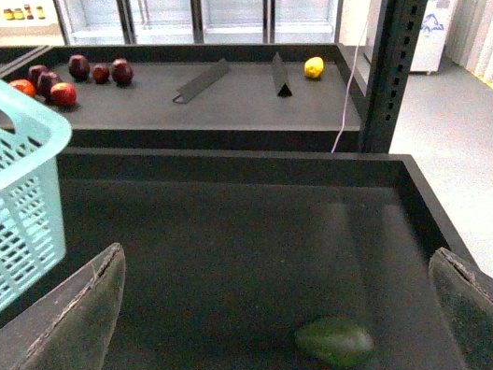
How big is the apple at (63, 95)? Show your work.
True size ≈ 7.5 cm
Opposite edges: (63, 82), (63, 106)
Apparent size = 106 − 82 = 24 px
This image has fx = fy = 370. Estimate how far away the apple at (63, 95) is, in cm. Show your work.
Distance from the camera = focal length × true size / apparent size = 370 × 7.5 / 24 = 115.6 cm
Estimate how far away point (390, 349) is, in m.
0.488
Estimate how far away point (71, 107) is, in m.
1.149
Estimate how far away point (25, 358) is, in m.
0.062
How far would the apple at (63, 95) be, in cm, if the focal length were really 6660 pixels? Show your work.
Distance from the camera = focal length × true size / apparent size = 6660 × 7.5 / 24 = 2081.2 cm
